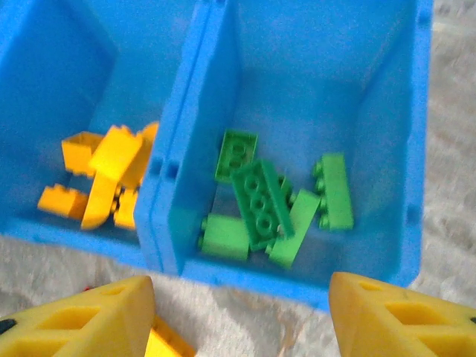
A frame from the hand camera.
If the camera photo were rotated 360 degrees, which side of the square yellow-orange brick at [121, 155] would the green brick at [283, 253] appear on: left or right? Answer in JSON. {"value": "right"}
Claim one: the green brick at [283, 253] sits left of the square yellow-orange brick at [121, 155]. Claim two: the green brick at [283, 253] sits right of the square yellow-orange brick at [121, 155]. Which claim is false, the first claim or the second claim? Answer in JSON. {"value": "the first claim"}
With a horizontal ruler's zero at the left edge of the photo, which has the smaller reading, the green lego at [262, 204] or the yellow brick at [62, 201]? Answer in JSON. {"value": "the yellow brick"}
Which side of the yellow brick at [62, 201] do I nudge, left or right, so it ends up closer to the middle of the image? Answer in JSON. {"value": "left"}
